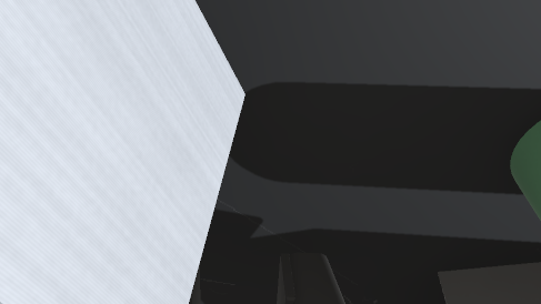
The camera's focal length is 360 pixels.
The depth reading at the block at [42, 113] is three centimetres.
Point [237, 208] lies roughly two centimetres from the fingertips.
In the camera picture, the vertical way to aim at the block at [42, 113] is up.
